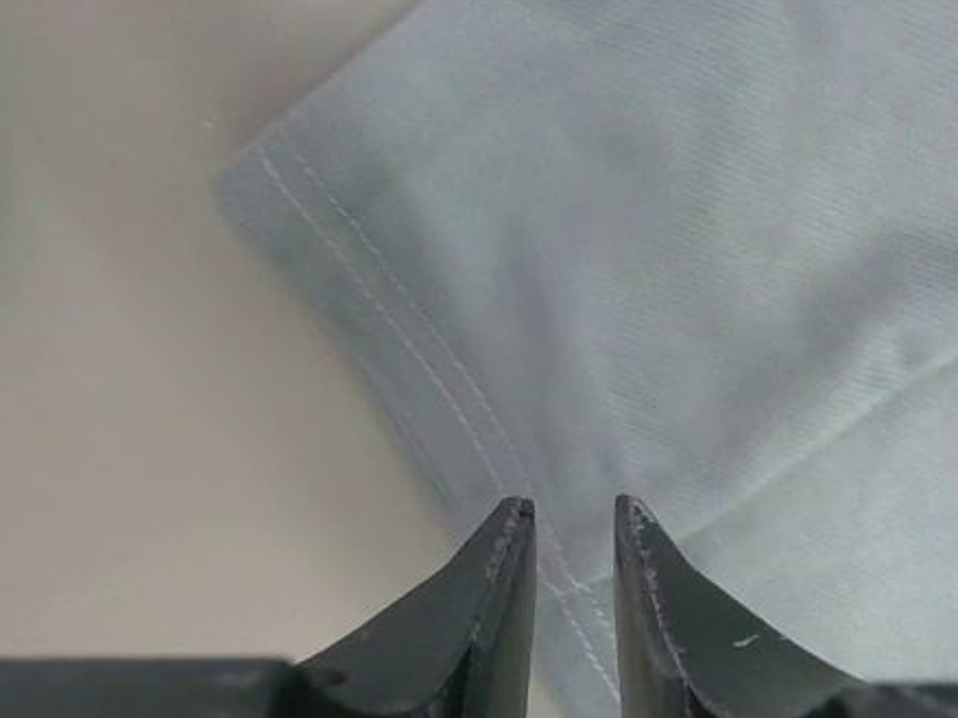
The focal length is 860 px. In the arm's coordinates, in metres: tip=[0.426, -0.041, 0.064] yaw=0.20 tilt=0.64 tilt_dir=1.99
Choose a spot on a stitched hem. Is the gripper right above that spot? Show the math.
Stitched hem: pixel (448, 398)
Spot straight below the gripper: (603, 448)
Error right in the image ≈ -0.035 m
Error up in the image ≈ 0.011 m
Image right, in the arm's axes = (cos(yaw), sin(yaw)) = (cos(0.20), sin(0.20)) = (0.980, 0.199)
Image up, in the arm's axes = (-sin(yaw), cos(yaw)) = (-0.199, 0.980)
Move = error right × image right + error up × image up = -0.035 × (0.980, 0.199) + 0.011 × (-0.199, 0.980) = (-0.036, 0.004) m
New position = tip + move = (0.426, -0.041) + (-0.036, 0.004) = (0.390, -0.037) m
Distance to move = √((-0.036)² + 0.004²) = 0.036 m
Lined up (within 0.02 m)? 0.036 ≥ 0.02, so no
